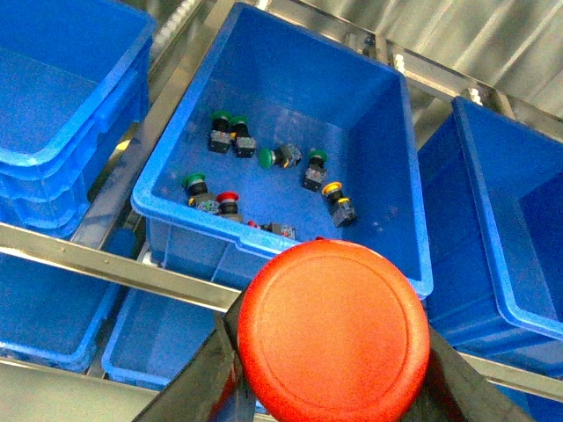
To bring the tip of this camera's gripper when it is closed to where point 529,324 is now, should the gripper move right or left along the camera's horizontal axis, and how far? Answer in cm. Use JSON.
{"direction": "right", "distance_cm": 28.7}

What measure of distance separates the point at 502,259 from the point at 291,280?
49.1 centimetres

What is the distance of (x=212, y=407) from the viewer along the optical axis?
60 mm

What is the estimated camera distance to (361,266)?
7.3cm

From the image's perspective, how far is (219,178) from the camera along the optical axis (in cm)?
59.3

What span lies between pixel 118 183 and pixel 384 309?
45.0cm

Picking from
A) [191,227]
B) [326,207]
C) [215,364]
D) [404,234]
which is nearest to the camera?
[215,364]

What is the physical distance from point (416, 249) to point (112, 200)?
0.387 meters

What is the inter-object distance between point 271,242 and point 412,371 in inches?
11.75

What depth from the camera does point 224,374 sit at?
0.213ft

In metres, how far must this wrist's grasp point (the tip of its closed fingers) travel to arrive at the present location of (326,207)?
0.542

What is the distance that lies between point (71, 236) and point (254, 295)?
1.394ft

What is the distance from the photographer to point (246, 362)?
0.220 feet

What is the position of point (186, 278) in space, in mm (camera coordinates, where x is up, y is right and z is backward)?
(-71, -109, -402)

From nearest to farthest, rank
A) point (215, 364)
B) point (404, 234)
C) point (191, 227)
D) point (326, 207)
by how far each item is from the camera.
point (215, 364) → point (191, 227) → point (404, 234) → point (326, 207)

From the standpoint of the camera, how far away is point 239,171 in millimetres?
618

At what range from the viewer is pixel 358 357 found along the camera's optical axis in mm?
67

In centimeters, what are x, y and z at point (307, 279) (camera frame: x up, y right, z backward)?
(-1.3, 0.5, -7.2)

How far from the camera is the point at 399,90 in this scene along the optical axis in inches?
25.19

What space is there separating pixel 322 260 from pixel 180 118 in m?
0.376

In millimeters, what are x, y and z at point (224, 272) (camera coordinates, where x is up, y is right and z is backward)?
(-70, -71, -440)

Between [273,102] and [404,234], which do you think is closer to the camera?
[404,234]

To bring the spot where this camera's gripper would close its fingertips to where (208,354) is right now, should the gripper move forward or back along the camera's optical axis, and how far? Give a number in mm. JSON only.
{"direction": "back", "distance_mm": 33}

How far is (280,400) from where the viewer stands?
6.4cm

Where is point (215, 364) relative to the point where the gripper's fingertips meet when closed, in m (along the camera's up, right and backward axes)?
(-0.007, -0.021, 0.035)

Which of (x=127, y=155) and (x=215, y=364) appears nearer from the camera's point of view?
(x=215, y=364)

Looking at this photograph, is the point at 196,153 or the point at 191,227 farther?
the point at 196,153
